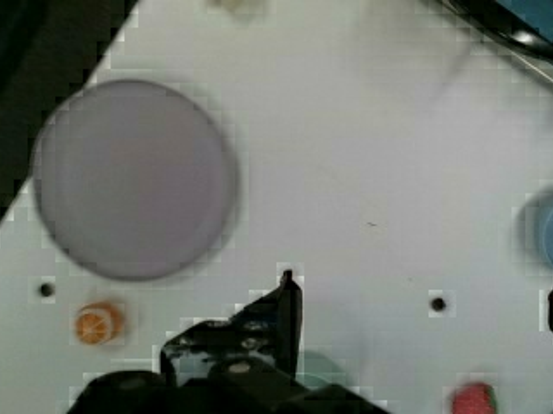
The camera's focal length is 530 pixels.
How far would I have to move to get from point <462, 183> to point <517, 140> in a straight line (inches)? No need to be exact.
3
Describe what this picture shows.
A black gripper reaches over a white tabletop with a greyish-purple dish and a few small colourful items on it.
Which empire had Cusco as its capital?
The Inca Empire
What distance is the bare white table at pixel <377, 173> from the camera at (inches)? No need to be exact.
21
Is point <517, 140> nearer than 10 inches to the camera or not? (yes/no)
no
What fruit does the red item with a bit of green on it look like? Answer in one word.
Strawberry
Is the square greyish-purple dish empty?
It looks empty, but it's round, not square.
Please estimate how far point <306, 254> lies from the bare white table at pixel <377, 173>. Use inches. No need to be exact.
4
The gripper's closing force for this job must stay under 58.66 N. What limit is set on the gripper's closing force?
The closing force must stay under 58.66 N.
